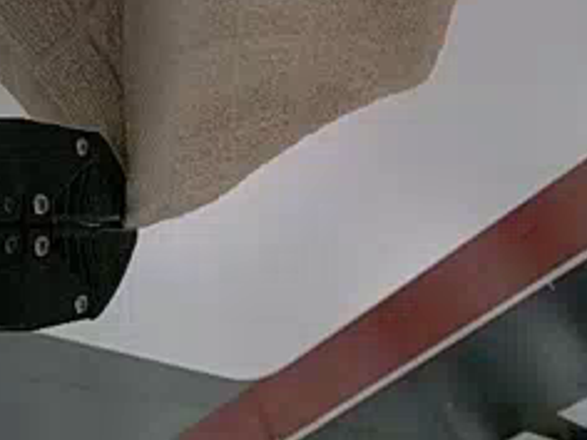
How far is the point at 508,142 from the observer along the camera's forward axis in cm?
39.9

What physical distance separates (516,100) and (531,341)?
11.652ft

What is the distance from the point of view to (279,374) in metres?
2.538

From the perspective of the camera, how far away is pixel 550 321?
131.60 inches

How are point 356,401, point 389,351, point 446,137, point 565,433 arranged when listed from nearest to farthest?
point 446,137, point 389,351, point 356,401, point 565,433

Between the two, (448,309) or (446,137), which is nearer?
(446,137)

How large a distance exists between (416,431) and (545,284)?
189.0cm

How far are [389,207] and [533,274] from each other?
258.0cm

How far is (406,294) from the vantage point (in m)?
2.386

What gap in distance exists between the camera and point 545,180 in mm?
453

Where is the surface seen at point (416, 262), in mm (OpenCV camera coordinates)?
(112, 38, 486)

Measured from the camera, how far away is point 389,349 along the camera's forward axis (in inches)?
109.19

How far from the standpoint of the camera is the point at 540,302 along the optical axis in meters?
3.033

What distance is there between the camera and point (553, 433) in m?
6.591

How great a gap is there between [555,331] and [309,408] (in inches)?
69.75

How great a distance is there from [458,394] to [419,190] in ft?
12.523

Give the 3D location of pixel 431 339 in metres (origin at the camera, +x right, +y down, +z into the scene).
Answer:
(0.746, 0.642, 2.874)

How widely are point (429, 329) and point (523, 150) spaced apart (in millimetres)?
2493

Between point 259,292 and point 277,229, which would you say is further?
point 259,292

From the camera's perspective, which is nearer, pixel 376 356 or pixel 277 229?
pixel 277 229

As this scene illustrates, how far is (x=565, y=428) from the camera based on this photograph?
6.579 metres

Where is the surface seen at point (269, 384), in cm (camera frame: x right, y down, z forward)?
(-11.0, 78.4, 258.3)

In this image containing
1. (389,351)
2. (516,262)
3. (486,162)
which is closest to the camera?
(486,162)
